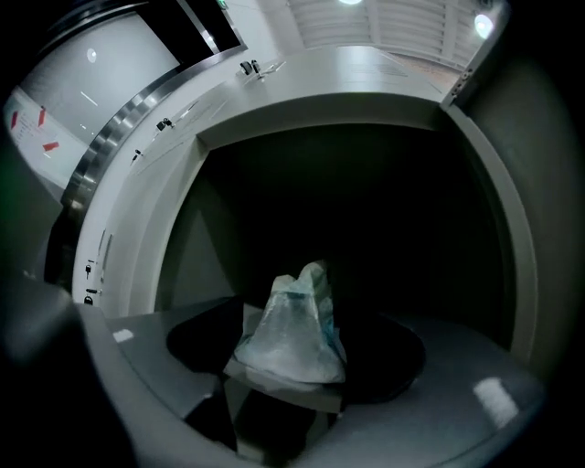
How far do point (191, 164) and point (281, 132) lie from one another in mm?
105

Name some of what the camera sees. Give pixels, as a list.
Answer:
- bag [294, 335]

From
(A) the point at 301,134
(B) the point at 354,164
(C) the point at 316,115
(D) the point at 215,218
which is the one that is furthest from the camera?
(D) the point at 215,218

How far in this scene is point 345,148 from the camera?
0.398ft

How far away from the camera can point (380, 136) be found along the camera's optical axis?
9.8 cm

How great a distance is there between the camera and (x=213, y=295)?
0.17m

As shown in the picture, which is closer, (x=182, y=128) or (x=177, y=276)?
(x=177, y=276)

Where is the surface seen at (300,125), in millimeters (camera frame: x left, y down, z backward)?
(-7, -94, -105)

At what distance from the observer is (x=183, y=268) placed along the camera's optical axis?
0.13 meters

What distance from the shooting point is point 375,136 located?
0.328ft

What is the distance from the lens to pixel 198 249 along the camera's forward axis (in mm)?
152

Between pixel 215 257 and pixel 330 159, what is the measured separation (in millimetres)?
196

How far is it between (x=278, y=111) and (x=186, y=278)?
198mm

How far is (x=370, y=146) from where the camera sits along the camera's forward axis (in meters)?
0.11

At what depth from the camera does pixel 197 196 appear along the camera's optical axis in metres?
0.14

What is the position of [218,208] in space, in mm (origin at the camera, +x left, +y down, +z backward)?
(105, -32, -179)

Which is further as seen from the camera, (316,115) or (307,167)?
(307,167)

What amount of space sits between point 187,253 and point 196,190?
75mm
